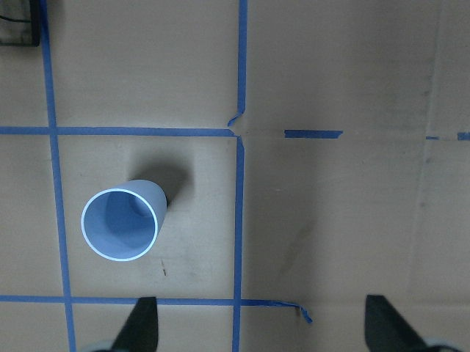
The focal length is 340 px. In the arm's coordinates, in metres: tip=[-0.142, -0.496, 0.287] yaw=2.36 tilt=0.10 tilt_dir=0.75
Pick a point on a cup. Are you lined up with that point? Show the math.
Cup: pixel (123, 216)
Spot straight below the gripper: (247, 176)
Gap right in the image ≈ -0.159 m
Gap up in the image ≈ -0.046 m
Image right, in the arm's axes = (cos(yaw), sin(yaw)) = (cos(2.36), sin(2.36)) = (-0.710, 0.704)
Image up, in the arm's axes = (-sin(yaw), cos(yaw)) = (-0.704, -0.710)
Move = gap right × image right + gap up × image up = -0.159 × (-0.710, 0.704) + (-0.046) × (-0.704, -0.710) = (0.145, -0.079) m
Goal = tip + move = (-0.142, -0.496) + (0.145, -0.079) = (0.003, -0.575) m
Distance to move = √(0.145² + (-0.079)²) = 0.165 m
Lined up (within 0.02 m)? 0.165 ≥ 0.02, so no
